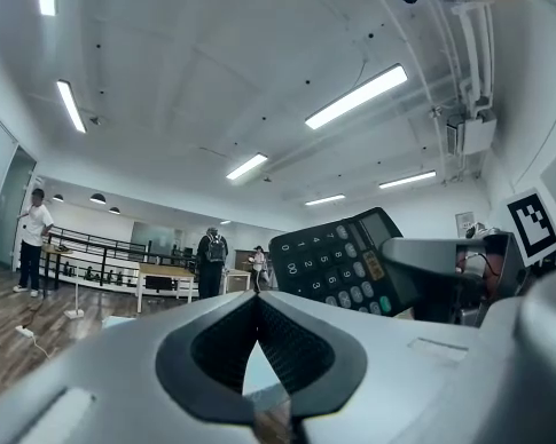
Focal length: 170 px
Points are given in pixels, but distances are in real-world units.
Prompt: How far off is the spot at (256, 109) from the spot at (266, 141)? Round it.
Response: 0.9 m

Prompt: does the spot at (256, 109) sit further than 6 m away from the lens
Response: no

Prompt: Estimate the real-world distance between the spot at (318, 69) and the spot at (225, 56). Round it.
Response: 1.3 m

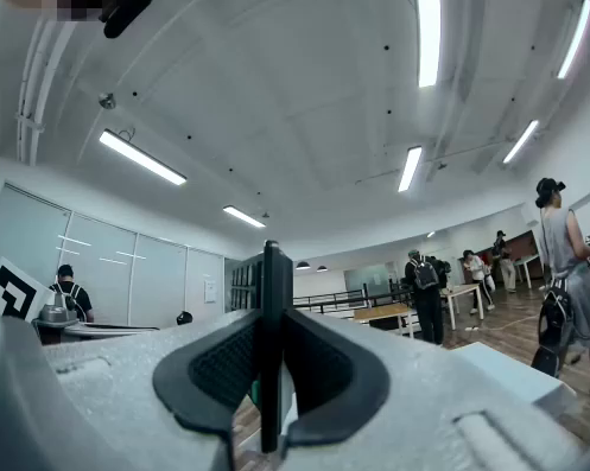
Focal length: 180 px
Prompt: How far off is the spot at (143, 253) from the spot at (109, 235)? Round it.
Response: 0.6 m

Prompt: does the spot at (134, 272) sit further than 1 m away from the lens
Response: yes

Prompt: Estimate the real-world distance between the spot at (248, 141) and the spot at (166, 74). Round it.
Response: 1.6 m

